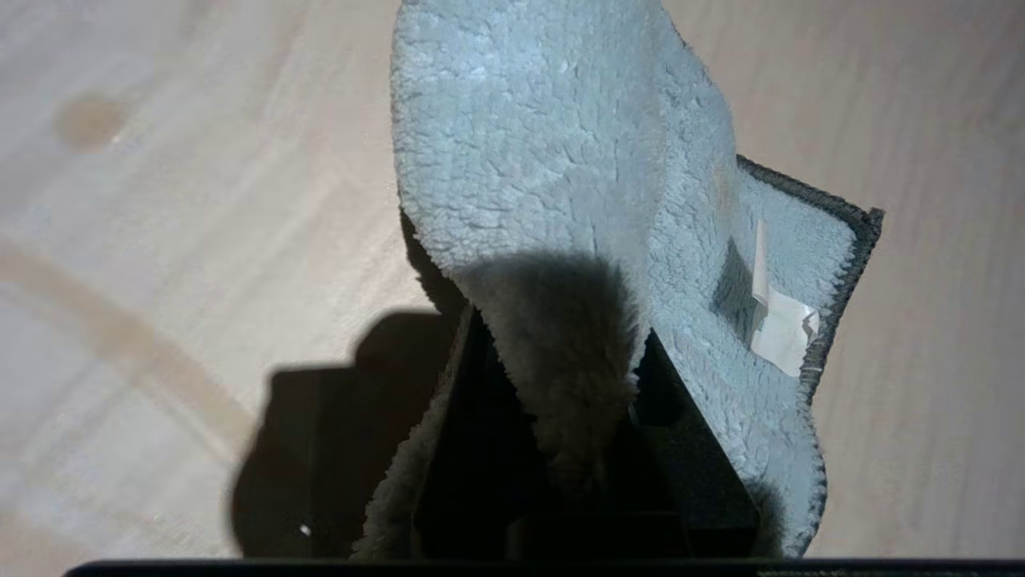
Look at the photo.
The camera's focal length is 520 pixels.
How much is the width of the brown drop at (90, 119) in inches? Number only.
0.5
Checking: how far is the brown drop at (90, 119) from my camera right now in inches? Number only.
4.6
